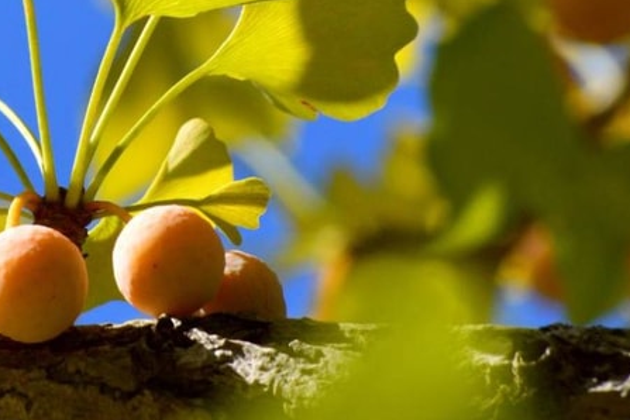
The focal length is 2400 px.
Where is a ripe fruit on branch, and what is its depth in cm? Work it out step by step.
Position in the image: (31, 283)
Edges: (14, 226), (47, 338)
Size in the image = sqrt((47 - 14)^2 + (338 - 226)^2) = 117 px
Real size ≈ 2.4 cm
Distance = focal length * real size / size in the image = 2400 * 2.4 / 117 = 49.2 cm
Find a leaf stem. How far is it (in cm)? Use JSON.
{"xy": [33, 57], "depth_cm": 54.2}
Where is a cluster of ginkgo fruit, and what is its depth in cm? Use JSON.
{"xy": [57, 281], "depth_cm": 48.4}
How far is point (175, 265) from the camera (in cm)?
49.9
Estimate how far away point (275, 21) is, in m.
0.534
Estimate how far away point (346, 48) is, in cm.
53.6
